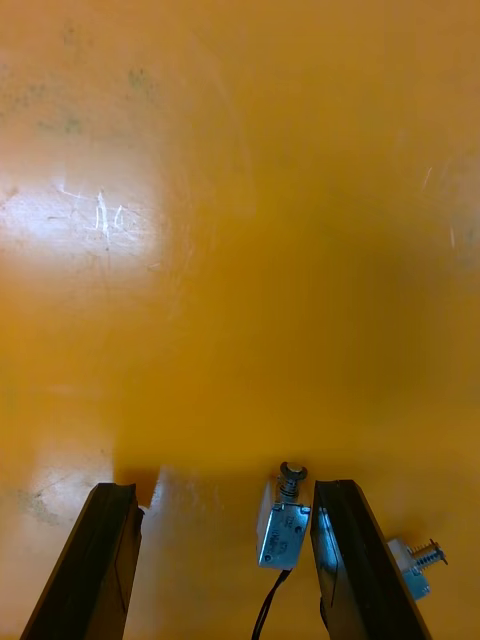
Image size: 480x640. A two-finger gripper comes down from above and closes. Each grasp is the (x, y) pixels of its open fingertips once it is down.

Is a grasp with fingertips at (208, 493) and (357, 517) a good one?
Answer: Yes

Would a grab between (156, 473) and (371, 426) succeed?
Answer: No

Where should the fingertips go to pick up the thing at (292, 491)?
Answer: [[219, 504], [340, 514]]

